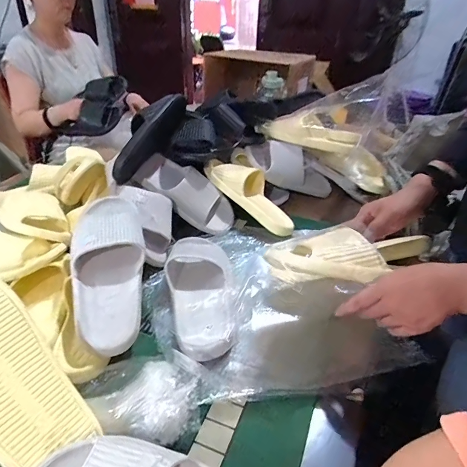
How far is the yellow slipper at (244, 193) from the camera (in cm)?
82.6
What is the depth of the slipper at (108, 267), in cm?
57.3
